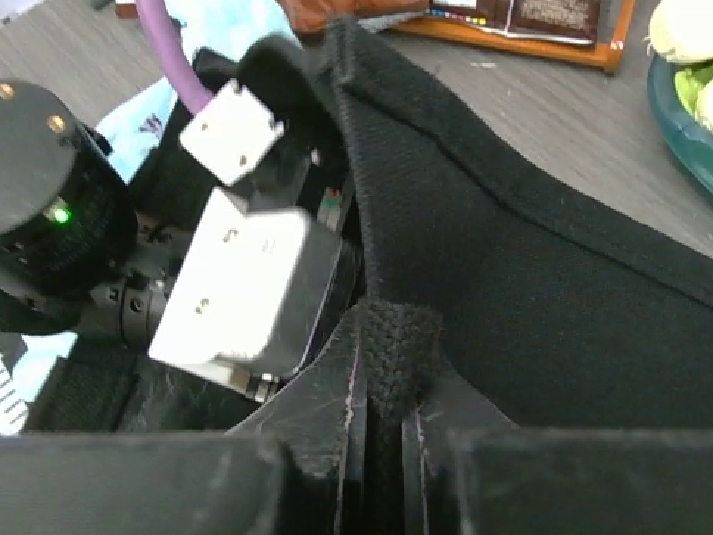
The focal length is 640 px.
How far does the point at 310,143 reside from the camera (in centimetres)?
17.9

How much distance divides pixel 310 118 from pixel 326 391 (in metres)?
0.103

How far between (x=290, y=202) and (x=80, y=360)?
17.9 centimetres

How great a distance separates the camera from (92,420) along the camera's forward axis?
0.987ft

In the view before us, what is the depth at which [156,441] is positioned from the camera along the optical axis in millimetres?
36

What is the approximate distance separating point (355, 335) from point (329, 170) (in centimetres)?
7.0

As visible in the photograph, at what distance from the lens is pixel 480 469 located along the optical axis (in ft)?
0.109

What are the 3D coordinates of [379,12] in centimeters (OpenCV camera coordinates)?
(2.1, -22.6, 55.8)

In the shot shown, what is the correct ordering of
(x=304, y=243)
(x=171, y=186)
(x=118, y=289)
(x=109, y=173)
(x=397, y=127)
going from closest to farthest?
(x=397, y=127)
(x=304, y=243)
(x=109, y=173)
(x=118, y=289)
(x=171, y=186)

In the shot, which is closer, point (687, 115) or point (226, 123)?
point (226, 123)

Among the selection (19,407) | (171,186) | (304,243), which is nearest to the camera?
(304,243)

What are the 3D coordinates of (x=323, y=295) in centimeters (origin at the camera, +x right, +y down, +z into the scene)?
(-0.8, 0.7, 17.0)

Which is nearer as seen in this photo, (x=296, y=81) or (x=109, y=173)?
(x=296, y=81)

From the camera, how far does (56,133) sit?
0.647 feet

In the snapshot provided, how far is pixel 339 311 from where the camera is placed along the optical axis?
0.176 meters

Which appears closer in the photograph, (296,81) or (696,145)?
(296,81)

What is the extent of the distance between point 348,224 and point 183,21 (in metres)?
0.452

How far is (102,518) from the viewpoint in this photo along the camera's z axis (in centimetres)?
3.3

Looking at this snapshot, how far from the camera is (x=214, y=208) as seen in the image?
0.183 m

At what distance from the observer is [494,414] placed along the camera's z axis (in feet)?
0.285

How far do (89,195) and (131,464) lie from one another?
0.189 meters

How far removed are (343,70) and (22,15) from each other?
0.770m

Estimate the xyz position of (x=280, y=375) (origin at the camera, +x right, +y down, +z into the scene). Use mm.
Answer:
(-19, 28, 169)
